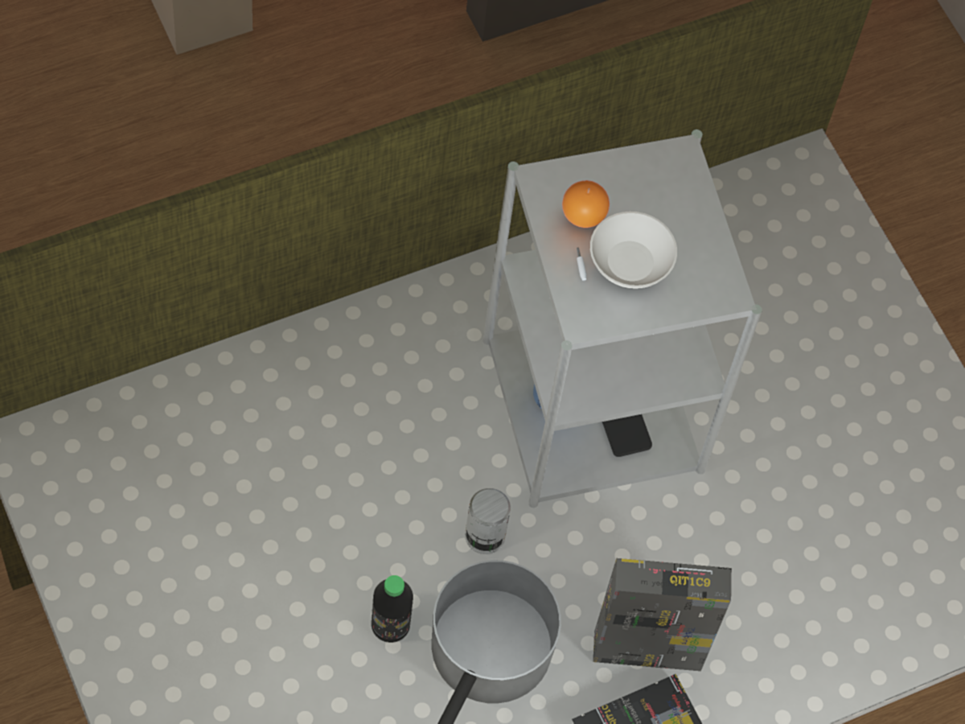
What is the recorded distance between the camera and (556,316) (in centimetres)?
348.2

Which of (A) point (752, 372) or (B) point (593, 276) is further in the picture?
(A) point (752, 372)

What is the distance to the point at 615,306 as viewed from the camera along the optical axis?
3.486 m

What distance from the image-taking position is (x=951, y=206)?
5098 millimetres

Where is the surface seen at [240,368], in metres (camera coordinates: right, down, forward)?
(-0.408, 0.010, 4.020)

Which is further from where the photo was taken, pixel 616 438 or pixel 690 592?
pixel 616 438

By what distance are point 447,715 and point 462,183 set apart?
2.903 feet

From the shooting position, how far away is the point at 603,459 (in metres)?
3.966

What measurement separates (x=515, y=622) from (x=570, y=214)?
2.358 feet

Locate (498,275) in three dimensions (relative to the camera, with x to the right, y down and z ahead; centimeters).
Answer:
(2.7, -14.0, 386.3)

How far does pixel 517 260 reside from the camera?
3.823 metres

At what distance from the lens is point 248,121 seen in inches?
199.83

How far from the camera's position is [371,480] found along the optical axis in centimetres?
394.0

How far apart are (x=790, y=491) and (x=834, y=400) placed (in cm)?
19.4

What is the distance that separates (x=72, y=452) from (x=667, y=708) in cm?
105.5

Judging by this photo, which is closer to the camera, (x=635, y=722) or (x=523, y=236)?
(x=635, y=722)

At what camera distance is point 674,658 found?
3.780m

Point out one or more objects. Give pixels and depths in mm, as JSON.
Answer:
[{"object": "can", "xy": [487, 520], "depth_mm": 3787}, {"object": "plug", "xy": [581, 265], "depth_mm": 3504}]
